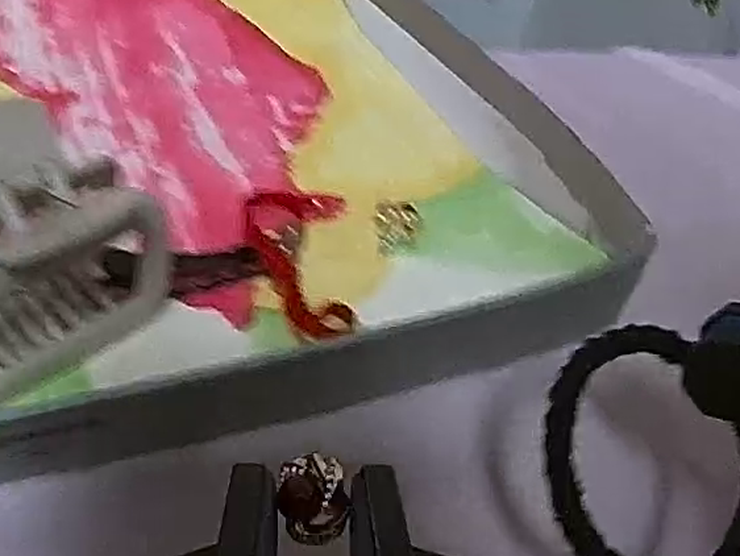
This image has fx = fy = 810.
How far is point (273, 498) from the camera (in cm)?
11.2
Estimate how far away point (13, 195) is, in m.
0.156
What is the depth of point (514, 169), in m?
0.260
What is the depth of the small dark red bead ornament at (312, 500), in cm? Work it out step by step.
True span ≈ 1.5 cm
Endpoints: (307, 454), (318, 546)
Span in the image = √((318 − 307)² + (546 − 454)²) = 93 px
Distance = focal length × true span / span in the image = 810 × 1.5 / 93 = 13.1 cm
